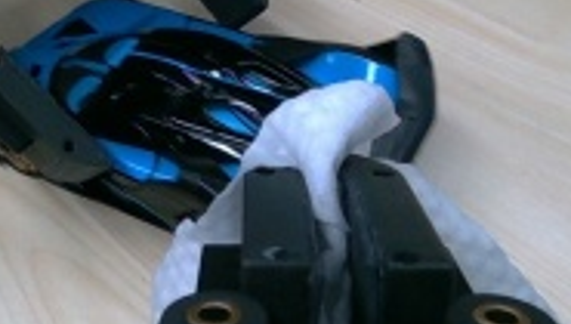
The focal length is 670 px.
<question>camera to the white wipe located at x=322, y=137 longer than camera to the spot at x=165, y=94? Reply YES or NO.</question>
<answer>NO</answer>
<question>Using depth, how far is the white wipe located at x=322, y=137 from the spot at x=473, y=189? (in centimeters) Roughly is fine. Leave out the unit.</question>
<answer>9</answer>
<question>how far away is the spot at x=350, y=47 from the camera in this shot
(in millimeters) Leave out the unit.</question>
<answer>188</answer>
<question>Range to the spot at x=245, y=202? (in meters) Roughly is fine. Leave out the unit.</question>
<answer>0.09</answer>
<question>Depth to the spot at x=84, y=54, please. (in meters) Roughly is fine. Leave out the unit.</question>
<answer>0.21</answer>
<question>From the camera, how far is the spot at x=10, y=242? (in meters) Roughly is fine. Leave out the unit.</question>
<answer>0.20</answer>
